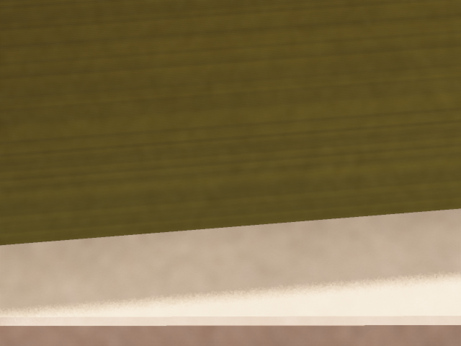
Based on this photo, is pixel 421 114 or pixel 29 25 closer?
pixel 29 25

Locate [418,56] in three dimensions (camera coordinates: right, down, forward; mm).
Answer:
(69, -43, 250)

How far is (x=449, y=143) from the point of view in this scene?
10.37 inches

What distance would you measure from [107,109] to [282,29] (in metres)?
0.070

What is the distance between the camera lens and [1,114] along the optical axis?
24.8cm

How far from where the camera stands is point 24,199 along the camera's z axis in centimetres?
26.1

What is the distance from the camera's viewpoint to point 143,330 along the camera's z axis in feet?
0.707

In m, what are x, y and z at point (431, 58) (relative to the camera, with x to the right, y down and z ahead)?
(0.074, -0.042, 0.250)

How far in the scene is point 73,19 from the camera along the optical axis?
23.7 cm

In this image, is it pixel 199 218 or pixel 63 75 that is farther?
pixel 199 218

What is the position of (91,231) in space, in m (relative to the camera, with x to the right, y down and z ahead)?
(-0.055, 0.023, 0.268)

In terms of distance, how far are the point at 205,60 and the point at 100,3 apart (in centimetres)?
4.2

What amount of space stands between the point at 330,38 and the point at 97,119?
90 mm

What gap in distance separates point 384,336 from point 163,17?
0.130m

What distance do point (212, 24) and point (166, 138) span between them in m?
0.046

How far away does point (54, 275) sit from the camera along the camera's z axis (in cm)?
24.3

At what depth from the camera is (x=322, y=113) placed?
0.256 metres

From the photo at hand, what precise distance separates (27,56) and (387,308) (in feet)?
0.490

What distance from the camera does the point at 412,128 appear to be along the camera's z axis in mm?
260

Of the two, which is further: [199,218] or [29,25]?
[199,218]

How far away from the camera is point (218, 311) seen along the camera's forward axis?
216 mm
